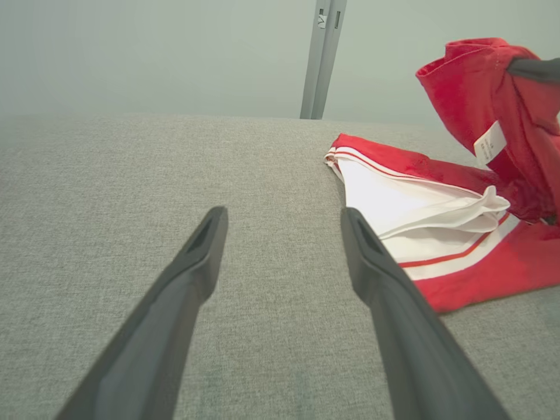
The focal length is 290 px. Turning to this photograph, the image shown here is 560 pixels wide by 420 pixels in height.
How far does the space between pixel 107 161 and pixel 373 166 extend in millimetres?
276

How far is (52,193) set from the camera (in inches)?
9.71

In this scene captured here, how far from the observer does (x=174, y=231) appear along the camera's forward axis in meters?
0.227

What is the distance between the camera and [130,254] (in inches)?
8.14

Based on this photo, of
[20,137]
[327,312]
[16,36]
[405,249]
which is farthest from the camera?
[16,36]

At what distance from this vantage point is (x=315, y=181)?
29.7 cm

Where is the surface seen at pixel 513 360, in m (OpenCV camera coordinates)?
(0.154, 0.100, 0.186)

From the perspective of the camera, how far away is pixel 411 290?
7.4 centimetres

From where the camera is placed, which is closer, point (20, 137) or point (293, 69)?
point (20, 137)

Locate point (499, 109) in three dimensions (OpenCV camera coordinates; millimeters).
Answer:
(180, -83, 228)

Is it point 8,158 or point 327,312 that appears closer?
point 327,312

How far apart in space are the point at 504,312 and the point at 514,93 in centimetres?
16.9

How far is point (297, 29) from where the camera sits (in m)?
0.634

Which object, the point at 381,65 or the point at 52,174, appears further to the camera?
the point at 381,65

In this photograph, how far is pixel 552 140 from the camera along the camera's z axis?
225mm

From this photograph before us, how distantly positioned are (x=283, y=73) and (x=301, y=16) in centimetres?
12.7

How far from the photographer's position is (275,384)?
16.1 cm

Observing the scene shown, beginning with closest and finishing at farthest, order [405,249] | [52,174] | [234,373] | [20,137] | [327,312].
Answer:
[234,373]
[327,312]
[405,249]
[52,174]
[20,137]

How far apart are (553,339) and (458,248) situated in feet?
0.283

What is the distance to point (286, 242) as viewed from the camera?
231mm

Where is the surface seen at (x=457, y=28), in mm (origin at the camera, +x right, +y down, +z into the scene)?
(444, -455, 685)

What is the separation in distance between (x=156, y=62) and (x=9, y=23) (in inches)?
11.88

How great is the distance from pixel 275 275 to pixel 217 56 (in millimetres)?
612
